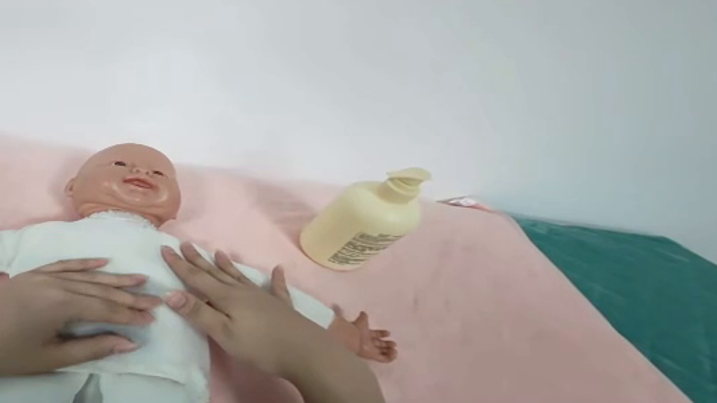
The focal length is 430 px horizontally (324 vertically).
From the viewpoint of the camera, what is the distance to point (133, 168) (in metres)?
0.36

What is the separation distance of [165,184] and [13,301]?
0.20 metres

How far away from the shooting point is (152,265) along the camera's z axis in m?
0.34

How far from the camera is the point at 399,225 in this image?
47.7cm

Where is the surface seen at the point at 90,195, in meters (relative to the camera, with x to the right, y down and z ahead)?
(-0.225, 0.003, 0.342)

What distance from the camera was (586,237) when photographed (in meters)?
0.92

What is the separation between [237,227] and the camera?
1.666 ft

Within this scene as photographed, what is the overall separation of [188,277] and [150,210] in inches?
3.37

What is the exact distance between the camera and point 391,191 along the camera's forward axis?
0.46 m

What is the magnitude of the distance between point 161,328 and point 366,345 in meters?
0.19

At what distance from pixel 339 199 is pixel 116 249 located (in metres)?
0.23

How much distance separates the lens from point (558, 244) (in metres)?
0.83

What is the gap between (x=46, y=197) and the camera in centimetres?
39.0

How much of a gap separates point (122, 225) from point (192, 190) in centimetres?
18.3

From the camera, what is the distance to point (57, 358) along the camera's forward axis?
9.22 inches

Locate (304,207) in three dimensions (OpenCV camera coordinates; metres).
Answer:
(-0.065, 0.015, 0.616)

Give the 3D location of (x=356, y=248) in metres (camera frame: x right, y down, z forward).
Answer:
(-0.004, 0.062, 0.495)

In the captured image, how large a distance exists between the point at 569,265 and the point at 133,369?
641 millimetres
